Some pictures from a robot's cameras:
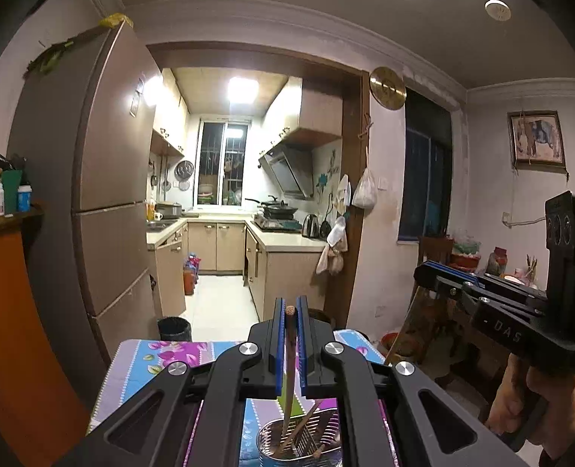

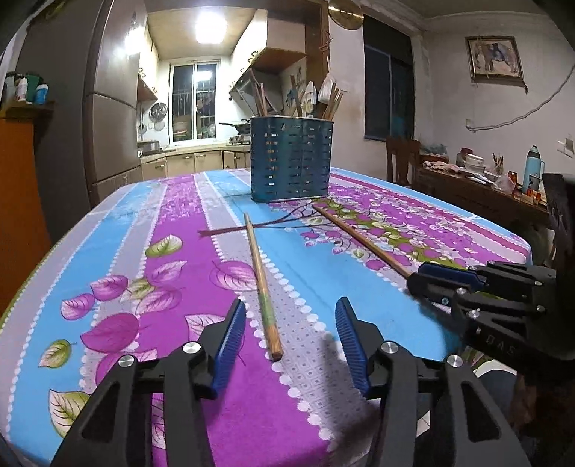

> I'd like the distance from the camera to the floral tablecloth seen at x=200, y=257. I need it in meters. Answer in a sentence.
From the viewpoint of this photo, the floral tablecloth seen at x=200, y=257 is 0.21 meters away.
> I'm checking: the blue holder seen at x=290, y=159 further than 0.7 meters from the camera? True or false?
false
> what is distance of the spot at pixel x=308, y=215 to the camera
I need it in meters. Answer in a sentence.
The spot at pixel x=308, y=215 sits 0.32 meters from the camera.
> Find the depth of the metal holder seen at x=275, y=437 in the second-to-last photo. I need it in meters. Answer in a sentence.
Seen from the camera, the metal holder seen at x=275, y=437 in the second-to-last photo lies at a depth of 0.24 meters.
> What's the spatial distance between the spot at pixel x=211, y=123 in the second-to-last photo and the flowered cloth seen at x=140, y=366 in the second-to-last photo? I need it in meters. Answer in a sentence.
From the spot at pixel x=211, y=123 in the second-to-last photo to the flowered cloth seen at x=140, y=366 in the second-to-last photo it is 3.45 meters.
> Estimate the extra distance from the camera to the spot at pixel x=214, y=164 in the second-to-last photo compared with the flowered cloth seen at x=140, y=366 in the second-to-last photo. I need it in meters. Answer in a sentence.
Seen from the camera, the spot at pixel x=214, y=164 in the second-to-last photo lies further off than the flowered cloth seen at x=140, y=366 in the second-to-last photo by about 2.86 meters.
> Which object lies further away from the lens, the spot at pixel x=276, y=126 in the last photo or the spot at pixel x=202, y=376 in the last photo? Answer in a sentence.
Of the spot at pixel x=276, y=126 in the last photo and the spot at pixel x=202, y=376 in the last photo, the more remote from the camera is the spot at pixel x=276, y=126 in the last photo.
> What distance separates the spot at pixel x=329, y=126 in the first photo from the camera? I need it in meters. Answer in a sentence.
The camera's distance to the spot at pixel x=329, y=126 in the first photo comes out to 1.60 meters.
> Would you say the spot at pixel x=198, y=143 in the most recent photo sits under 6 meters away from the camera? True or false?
true
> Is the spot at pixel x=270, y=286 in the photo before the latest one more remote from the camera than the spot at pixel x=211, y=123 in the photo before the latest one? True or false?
false
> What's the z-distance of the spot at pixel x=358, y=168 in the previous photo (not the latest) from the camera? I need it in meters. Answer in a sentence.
The camera's distance to the spot at pixel x=358, y=168 in the previous photo (not the latest) comes out to 1.44 meters.
